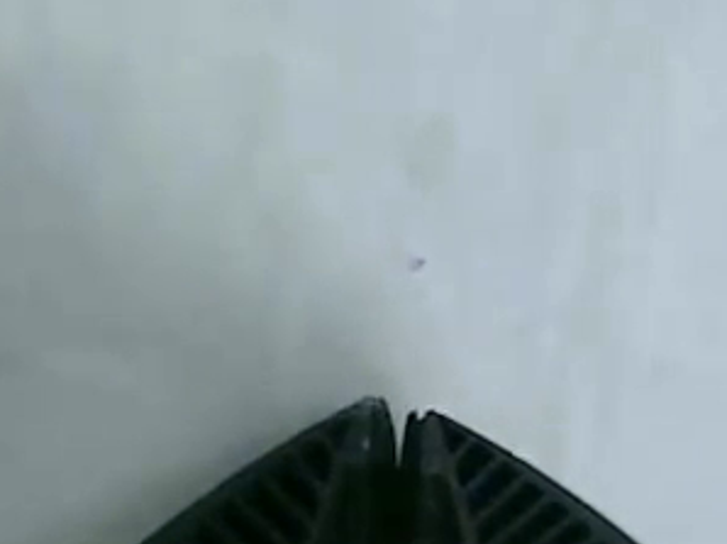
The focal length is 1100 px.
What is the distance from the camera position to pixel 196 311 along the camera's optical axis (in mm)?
145

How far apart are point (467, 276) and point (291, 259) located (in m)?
0.025

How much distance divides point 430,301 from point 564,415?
27 mm

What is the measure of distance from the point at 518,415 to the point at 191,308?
4.8cm

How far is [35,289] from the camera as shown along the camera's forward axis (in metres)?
0.141

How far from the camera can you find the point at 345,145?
14.8 centimetres

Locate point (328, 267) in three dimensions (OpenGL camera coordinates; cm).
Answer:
(-0.5, 0.1, -14.9)

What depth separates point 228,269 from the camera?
0.146m

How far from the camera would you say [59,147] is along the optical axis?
0.140m

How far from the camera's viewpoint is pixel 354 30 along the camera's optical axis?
14.8 cm

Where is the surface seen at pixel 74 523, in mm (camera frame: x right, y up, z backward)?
(-36, -32, -143)

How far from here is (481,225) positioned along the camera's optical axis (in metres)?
0.153

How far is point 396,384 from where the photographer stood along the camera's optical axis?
0.152m

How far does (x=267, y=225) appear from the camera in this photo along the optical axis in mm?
146

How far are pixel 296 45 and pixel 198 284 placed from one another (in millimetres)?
34

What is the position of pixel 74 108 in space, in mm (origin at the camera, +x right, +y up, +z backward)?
(-35, 20, -140)

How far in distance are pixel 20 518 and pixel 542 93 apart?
89mm
